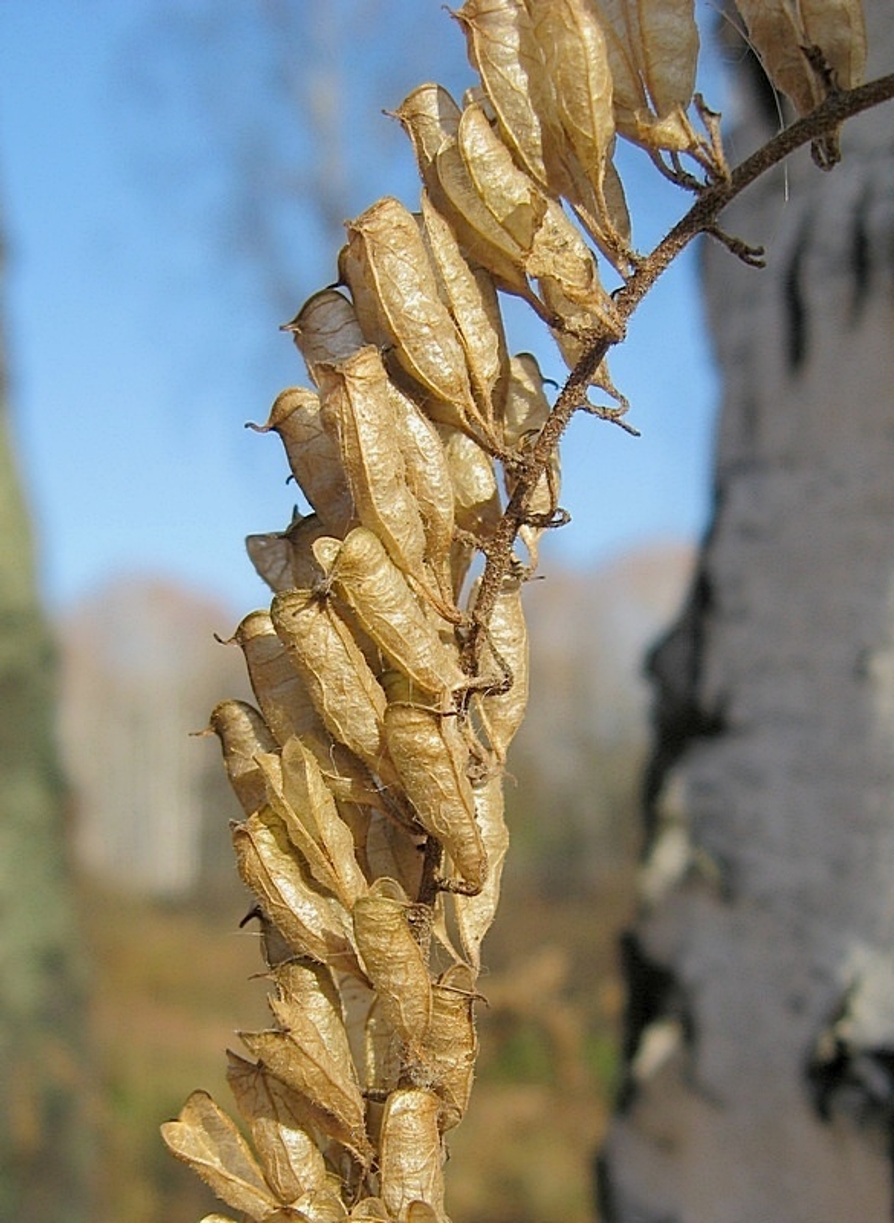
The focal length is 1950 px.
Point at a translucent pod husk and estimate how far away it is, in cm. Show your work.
Position in the image: (471, 311)
Edge pixels: (425, 191), (492, 427)
Span in the image = √((492 − 425)² + (427 − 191)²) = 245 px
Real span ≈ 1.5 cm
Depth = focal length × real span / span in the image = 1950 × 1.5 / 245 = 11.9 cm
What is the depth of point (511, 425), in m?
0.124
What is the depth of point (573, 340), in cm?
11.8
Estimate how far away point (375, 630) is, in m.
0.115
